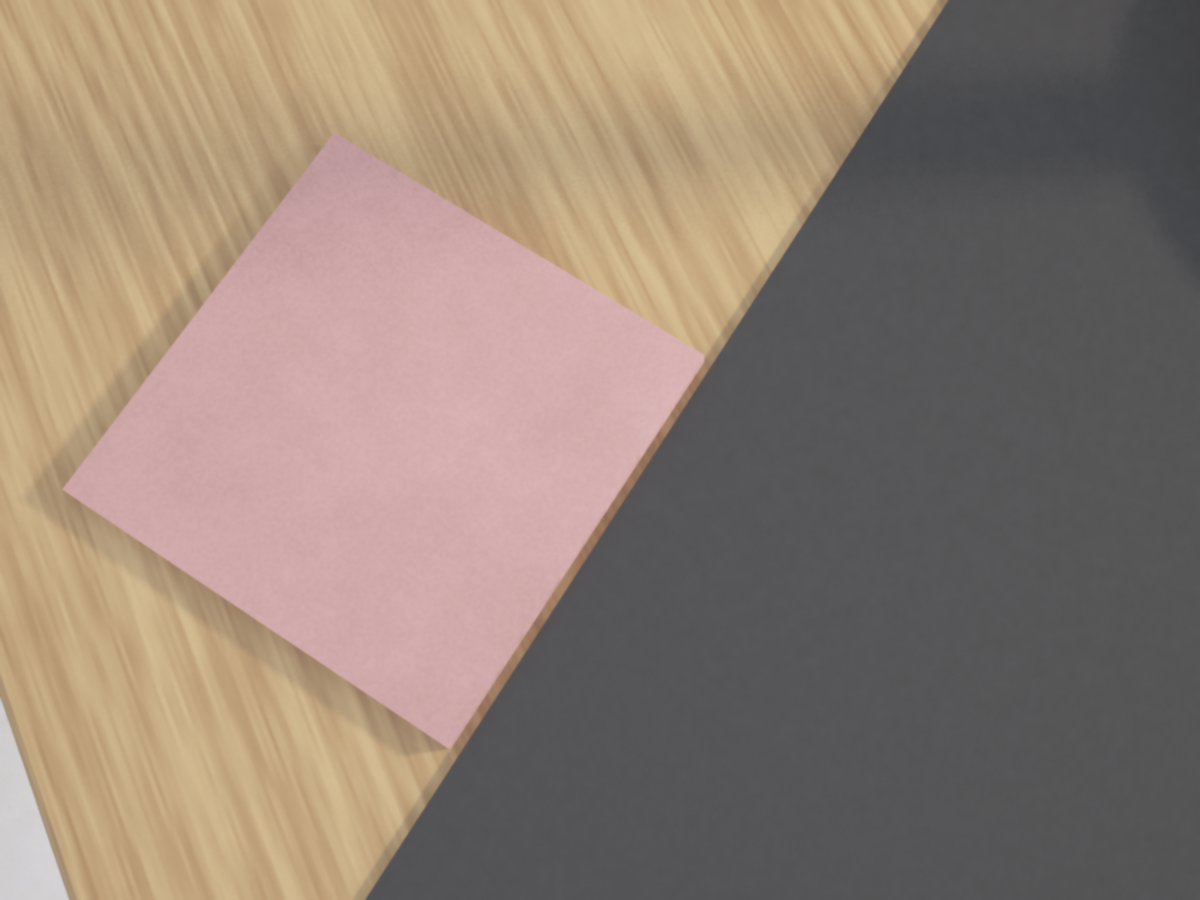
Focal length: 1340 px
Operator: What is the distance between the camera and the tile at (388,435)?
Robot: 231 mm
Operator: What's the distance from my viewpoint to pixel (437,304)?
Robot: 237 mm
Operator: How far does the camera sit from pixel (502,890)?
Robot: 215 mm
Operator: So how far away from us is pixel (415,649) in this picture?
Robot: 222 mm
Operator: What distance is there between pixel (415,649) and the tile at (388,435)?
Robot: 37 mm
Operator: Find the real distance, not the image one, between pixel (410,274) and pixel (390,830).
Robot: 96 mm
